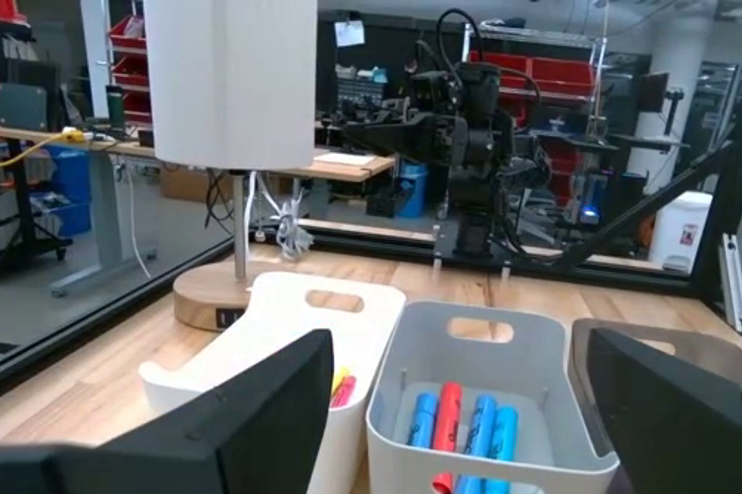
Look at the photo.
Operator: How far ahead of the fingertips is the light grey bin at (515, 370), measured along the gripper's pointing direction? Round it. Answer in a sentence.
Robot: Measured along the approach axis, the fingertips are short of the light grey bin at (515, 370) by 27 centimetres.
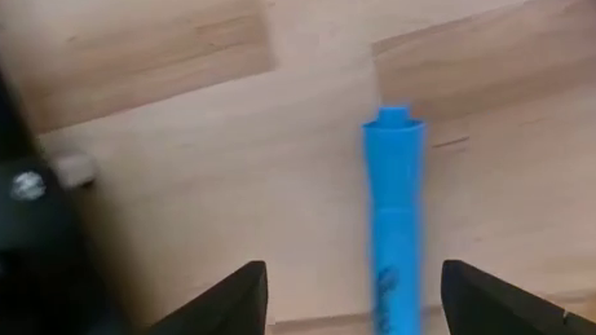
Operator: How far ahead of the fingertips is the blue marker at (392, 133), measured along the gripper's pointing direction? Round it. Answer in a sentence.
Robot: Measured along the approach axis, the fingertips are short of the blue marker at (392, 133) by 2 centimetres.
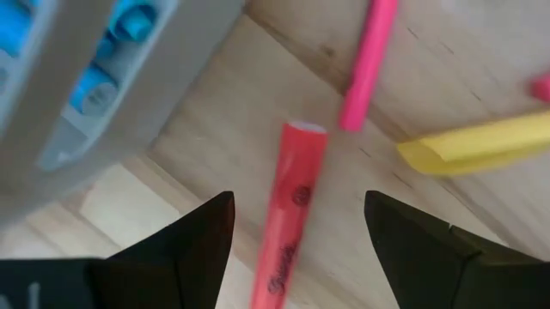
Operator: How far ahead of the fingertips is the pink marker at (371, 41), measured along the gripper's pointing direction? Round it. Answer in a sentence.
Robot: Measured along the approach axis, the fingertips are short of the pink marker at (371, 41) by 1 centimetre.
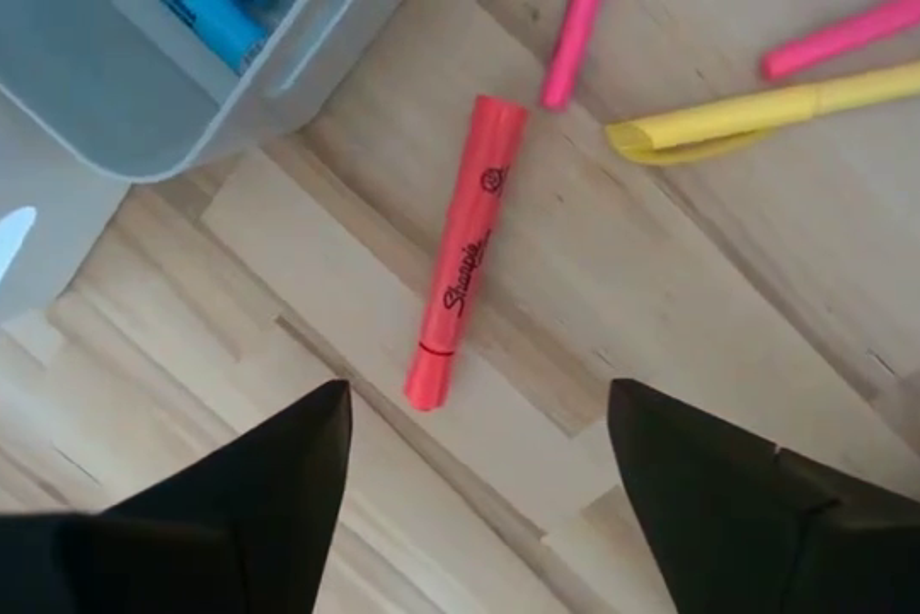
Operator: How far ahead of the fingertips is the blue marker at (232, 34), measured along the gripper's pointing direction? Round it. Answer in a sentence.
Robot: Measured along the approach axis, the fingertips are short of the blue marker at (232, 34) by 11 centimetres.
